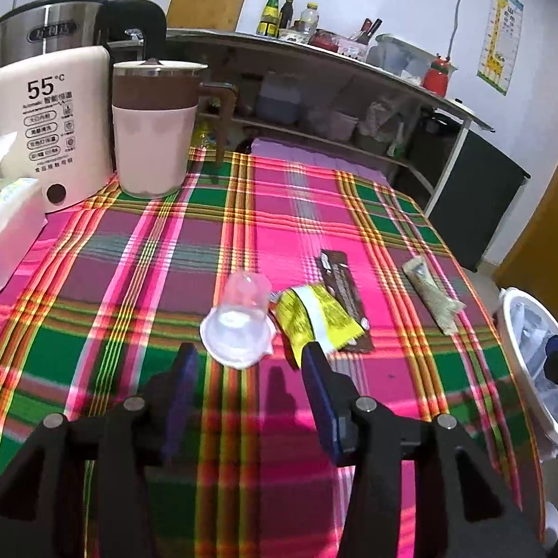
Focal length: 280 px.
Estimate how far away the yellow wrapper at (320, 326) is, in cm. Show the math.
True size ≈ 4.5 cm
Endpoints: (302, 286), (332, 351)
Size in the image = √((332 - 302)² + (351 - 286)²) = 72 px
Depth = focal length × true size / size in the image = 280 × 4.5 / 72 = 17.5 cm
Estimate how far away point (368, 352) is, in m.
0.178
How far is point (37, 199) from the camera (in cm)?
19.1
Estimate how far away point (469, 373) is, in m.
0.173
